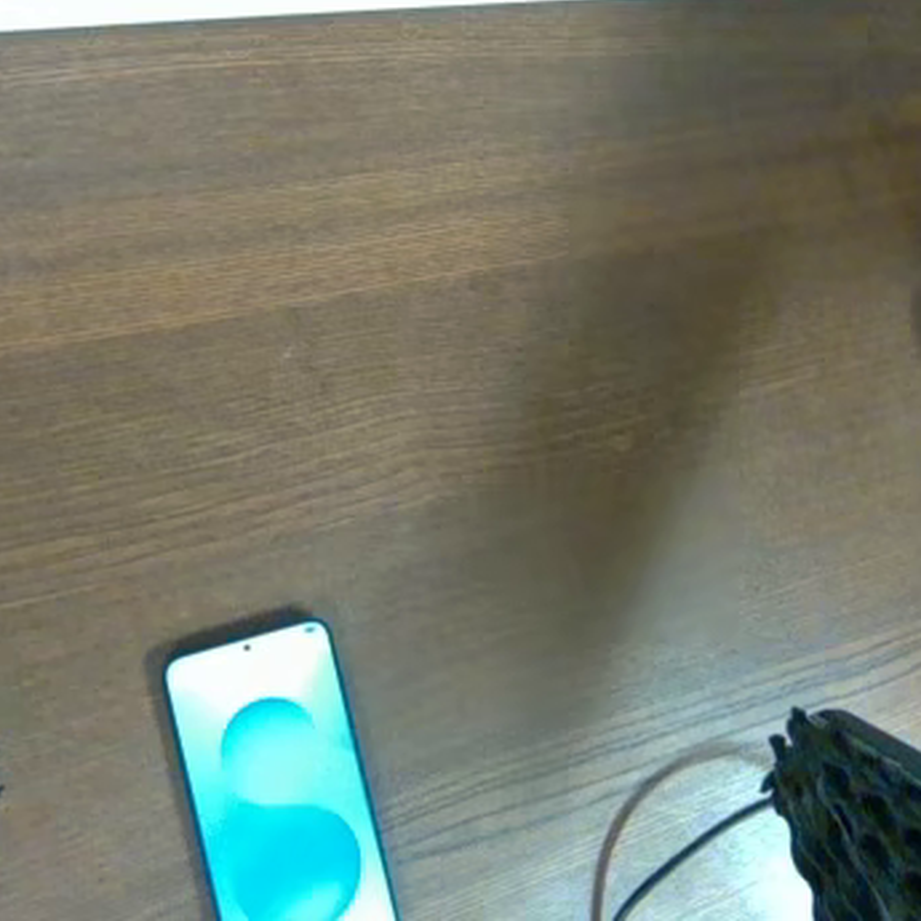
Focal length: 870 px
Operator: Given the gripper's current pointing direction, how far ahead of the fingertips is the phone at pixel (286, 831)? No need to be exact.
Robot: Around 19 centimeters forward.
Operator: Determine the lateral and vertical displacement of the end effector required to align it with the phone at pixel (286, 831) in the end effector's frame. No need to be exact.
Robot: Move the gripper 5 centimeters left and 24 centimeters down.
